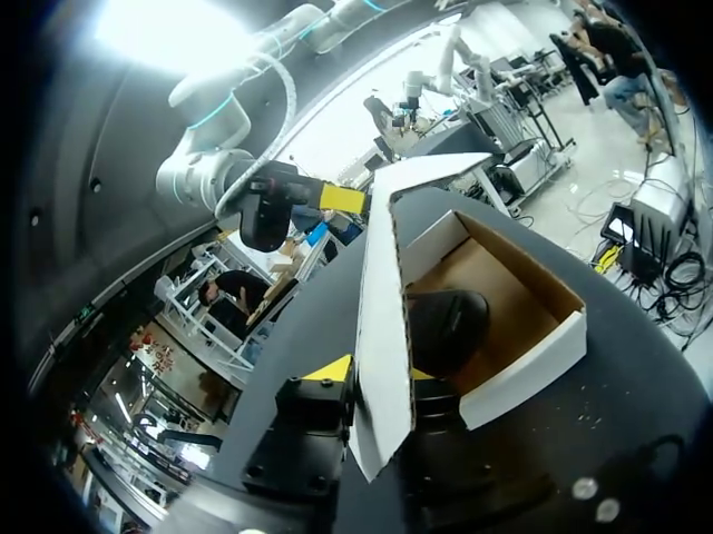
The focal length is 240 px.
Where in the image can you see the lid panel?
[386,324]

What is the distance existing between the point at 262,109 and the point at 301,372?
495.7 cm

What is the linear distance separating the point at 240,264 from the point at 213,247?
58.0 centimetres

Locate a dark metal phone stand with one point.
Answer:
(446,324)

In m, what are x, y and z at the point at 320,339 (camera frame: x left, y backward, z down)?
(0.082, -0.398, 0.114)

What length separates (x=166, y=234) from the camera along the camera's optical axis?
2745mm

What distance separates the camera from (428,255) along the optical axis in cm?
27.6

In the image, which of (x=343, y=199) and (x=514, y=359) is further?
(x=343, y=199)

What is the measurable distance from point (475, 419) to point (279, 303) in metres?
1.56

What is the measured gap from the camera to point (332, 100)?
3613 millimetres

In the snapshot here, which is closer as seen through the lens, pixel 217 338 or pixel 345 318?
pixel 345 318

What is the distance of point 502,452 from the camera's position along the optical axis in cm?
8.5

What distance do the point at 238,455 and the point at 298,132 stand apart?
491.6 cm

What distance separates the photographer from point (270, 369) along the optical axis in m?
0.49

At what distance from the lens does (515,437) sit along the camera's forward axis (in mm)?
87

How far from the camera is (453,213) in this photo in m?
0.26

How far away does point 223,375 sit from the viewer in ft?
8.54

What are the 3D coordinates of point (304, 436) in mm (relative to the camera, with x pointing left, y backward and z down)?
(20, -61, 52)
